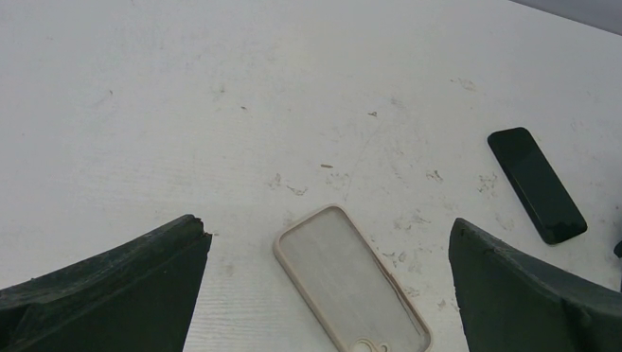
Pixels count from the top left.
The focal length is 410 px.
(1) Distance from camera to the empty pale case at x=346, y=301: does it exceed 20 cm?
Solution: yes
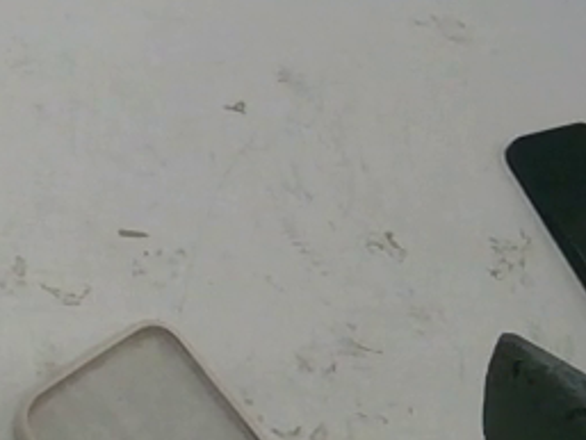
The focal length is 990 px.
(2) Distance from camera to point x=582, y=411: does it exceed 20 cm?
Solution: no
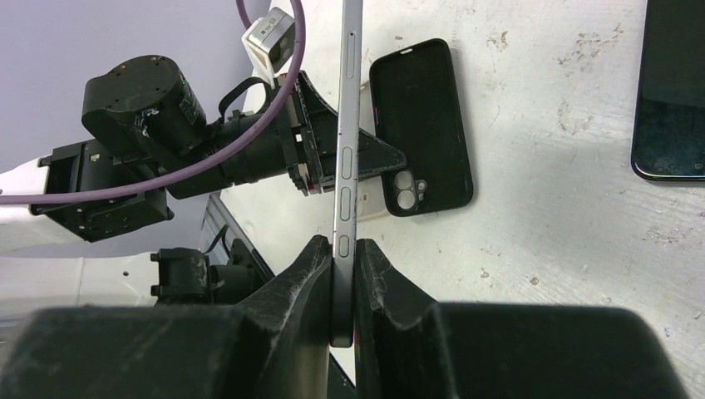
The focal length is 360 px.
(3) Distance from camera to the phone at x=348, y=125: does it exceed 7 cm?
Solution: yes
